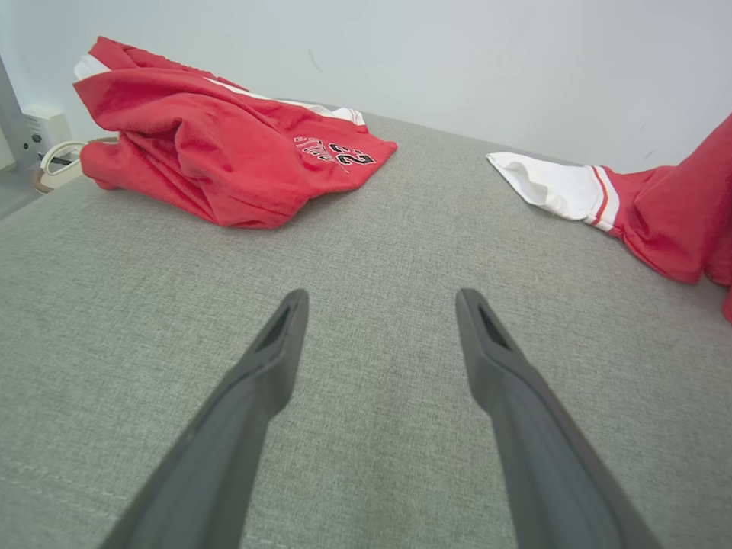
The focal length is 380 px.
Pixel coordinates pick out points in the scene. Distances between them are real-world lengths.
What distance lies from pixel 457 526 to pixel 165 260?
200mm

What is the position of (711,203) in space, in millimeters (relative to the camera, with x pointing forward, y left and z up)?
(233, -228, 47)

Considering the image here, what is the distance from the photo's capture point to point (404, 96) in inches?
23.42

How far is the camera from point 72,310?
0.19 meters

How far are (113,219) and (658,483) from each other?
0.33 metres

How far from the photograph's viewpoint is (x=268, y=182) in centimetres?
22.5

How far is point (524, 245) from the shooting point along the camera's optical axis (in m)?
0.26

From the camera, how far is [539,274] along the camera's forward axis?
23.7 cm

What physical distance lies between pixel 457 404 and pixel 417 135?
302 mm

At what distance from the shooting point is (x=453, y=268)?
0.23 meters

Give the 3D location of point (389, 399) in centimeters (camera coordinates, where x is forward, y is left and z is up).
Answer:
(17.8, -1.1, -5.9)

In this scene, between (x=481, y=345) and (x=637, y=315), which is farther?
(x=637, y=315)

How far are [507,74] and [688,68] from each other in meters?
0.25

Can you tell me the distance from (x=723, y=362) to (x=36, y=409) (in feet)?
1.16

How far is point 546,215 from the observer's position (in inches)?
11.41

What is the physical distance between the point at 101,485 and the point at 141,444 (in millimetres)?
19

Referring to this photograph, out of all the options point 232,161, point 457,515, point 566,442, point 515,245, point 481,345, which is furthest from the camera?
point 515,245

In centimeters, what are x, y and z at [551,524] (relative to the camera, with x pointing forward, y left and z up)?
(5.4, -2.7, -3.7)

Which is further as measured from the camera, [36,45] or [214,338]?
[36,45]

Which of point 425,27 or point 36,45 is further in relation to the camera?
point 36,45

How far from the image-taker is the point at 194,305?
20.0cm

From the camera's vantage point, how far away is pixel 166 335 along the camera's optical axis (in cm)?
18.7

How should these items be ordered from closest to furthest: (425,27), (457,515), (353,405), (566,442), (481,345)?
(566,442) < (481,345) < (457,515) < (353,405) < (425,27)
